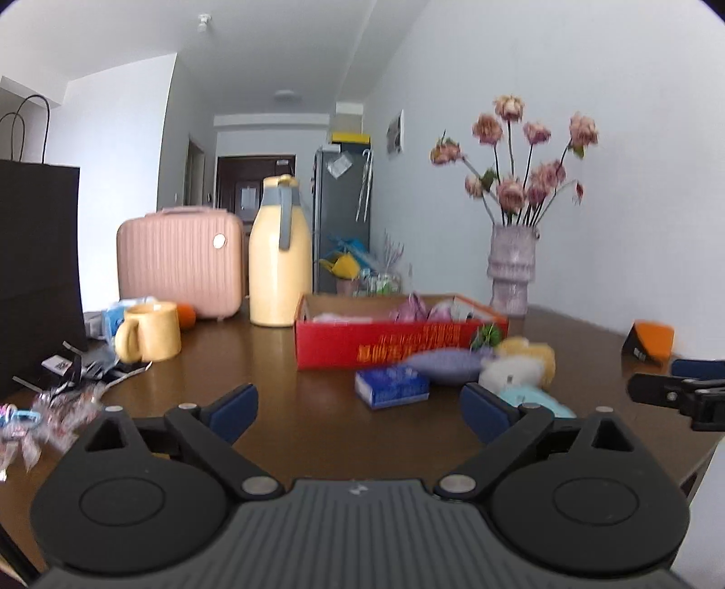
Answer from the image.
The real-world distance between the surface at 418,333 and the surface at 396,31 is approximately 267 cm.
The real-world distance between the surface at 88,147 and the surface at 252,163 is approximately 267 cm.
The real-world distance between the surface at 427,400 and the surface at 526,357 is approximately 14 cm.
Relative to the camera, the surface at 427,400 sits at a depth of 39 cm.
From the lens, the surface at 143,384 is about 38 cm away.
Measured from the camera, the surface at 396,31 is 202 cm away.
